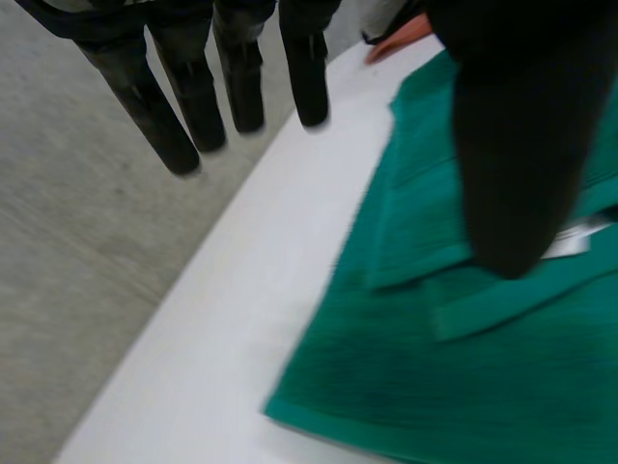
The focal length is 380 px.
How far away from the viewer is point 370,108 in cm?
50.6

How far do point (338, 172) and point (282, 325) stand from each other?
0.206 m

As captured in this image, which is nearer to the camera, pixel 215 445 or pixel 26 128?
pixel 215 445

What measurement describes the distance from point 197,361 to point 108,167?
337 mm

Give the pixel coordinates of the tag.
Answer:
(570,242)

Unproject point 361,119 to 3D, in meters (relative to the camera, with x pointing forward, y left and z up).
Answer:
(0.506, -0.069, 0.155)

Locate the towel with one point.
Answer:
(483, 367)

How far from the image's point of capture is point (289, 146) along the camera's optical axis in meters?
0.646

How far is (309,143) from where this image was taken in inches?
23.13

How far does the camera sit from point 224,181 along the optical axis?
69.7 centimetres

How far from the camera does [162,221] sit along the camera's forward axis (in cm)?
61.0

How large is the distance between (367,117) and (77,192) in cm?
41.5

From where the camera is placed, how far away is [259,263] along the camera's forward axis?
17.68 inches

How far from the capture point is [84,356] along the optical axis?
51.8 centimetres

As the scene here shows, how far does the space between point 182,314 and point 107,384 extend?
15.2 centimetres

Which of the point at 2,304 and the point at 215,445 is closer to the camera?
the point at 215,445

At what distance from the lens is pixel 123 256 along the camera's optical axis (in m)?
0.564

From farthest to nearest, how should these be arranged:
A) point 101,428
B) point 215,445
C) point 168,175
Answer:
point 168,175 → point 101,428 → point 215,445

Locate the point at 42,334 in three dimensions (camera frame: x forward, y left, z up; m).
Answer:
(0.487, 0.348, -0.129)
